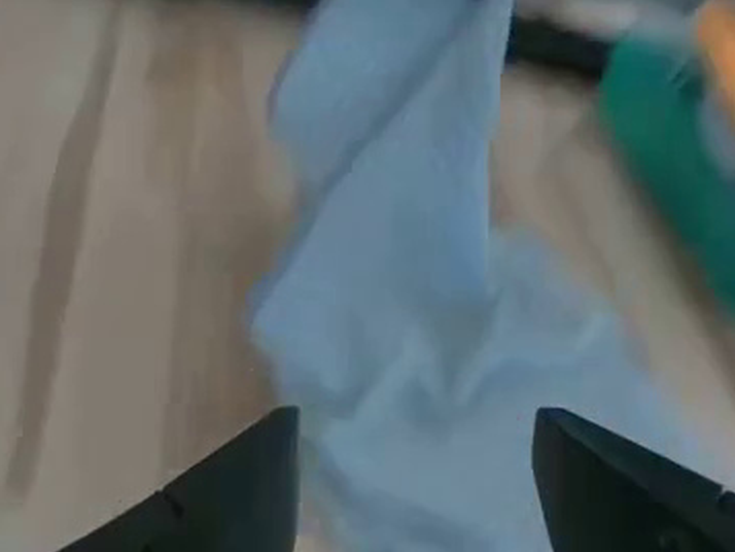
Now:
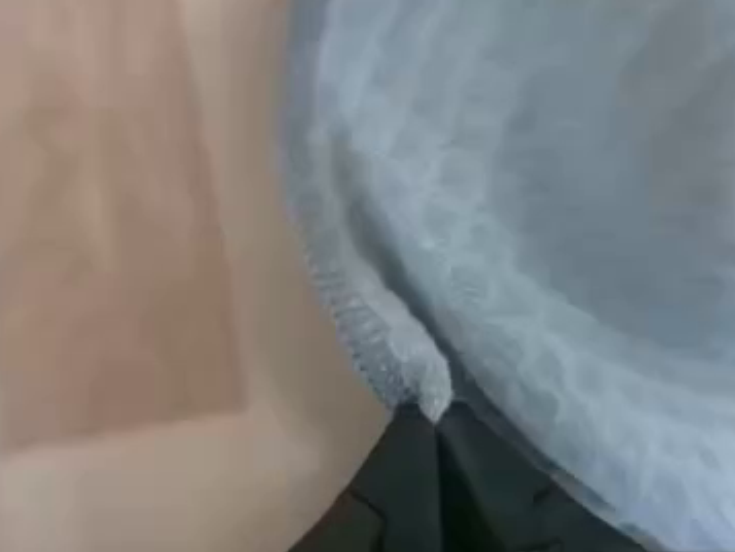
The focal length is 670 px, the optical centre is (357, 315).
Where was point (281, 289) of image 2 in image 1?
[321, 504]
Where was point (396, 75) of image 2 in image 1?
[394, 405]
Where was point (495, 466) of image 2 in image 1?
on the gripper
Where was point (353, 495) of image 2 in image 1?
on the gripper
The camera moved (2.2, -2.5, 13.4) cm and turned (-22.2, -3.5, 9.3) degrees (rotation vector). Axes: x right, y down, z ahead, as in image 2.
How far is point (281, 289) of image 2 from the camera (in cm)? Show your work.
Same point in image 1: (321, 504)
Lens distortion: small
With the camera's turn undone = (321, 504) rotated by (22.2, 3.5, -9.3) degrees = (372, 240)
Disparity in x = 372 - 281 = 91 px
Pixels from centre = 372 - 357 = 15 px
Depth = (focal length * move right - pixels from centre * move ahead) / disparity = (670 * 2.2 - 15 * 13.4) / 91 = (1474 - 201) / 91 = 1273 / 91 = 14.0 cm
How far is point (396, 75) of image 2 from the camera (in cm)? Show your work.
Same point in image 1: (394, 405)
Lens distortion: small
With the camera's turn undone = (394, 405) rotated by (22.2, 3.5, -9.3) degrees = (430, 131)
Disparity in y = 131 - 75 = 56 px
Pixels from centre = 131 - 315 = -184 px
Depth = (focal length * move down - pixels from centre * move ahead) / disparity = (670 * (-2.5) - (-184) * 13.4) / 56 = (-1675 - (-2465.6)) / 56 = 790.6 / 56 = 14.1 cm
